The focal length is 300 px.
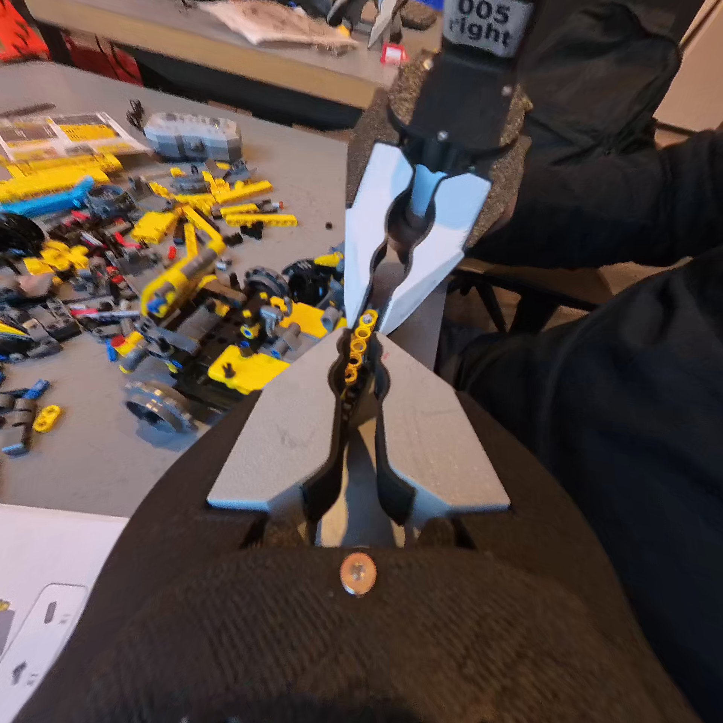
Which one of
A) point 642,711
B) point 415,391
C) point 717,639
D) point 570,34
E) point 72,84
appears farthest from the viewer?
point 570,34

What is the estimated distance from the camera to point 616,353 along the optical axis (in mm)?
193

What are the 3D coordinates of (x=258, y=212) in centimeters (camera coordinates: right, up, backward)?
(-11.3, 16.5, -33.4)

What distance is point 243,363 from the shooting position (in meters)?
0.17

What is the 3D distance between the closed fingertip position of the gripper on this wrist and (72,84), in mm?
710

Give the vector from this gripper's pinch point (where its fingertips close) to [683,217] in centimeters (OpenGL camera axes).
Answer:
(30.0, 11.9, -13.0)

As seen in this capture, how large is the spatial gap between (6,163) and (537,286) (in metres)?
0.58

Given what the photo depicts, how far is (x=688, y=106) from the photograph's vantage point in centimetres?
386.3

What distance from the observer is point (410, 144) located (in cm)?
16.5

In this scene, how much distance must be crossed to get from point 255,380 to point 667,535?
8.48 inches

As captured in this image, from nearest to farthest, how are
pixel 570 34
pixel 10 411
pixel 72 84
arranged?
pixel 10 411 < pixel 72 84 < pixel 570 34

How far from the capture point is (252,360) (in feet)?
0.56

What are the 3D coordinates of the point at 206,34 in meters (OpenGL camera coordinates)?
(-0.233, 0.493, -0.457)

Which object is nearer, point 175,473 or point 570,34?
point 175,473

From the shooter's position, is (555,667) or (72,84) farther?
(72,84)

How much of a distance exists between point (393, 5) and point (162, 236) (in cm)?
63.2

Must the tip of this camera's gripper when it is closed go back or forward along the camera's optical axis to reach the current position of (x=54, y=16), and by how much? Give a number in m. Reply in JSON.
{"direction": "forward", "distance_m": 0.329}

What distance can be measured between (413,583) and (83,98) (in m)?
0.73

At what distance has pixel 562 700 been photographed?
3.8 centimetres

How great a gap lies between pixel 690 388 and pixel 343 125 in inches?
22.90

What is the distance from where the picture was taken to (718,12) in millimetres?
3351

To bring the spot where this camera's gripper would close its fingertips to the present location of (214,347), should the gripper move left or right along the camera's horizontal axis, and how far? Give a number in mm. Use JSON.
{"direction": "left", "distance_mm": 84}

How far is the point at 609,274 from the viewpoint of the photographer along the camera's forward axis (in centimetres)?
143.0

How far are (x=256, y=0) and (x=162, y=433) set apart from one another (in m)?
0.70

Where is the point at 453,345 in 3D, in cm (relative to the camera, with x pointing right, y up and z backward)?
(11.1, 1.9, -36.6)

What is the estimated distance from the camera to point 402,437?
0.08 metres

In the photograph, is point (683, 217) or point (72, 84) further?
point (72, 84)
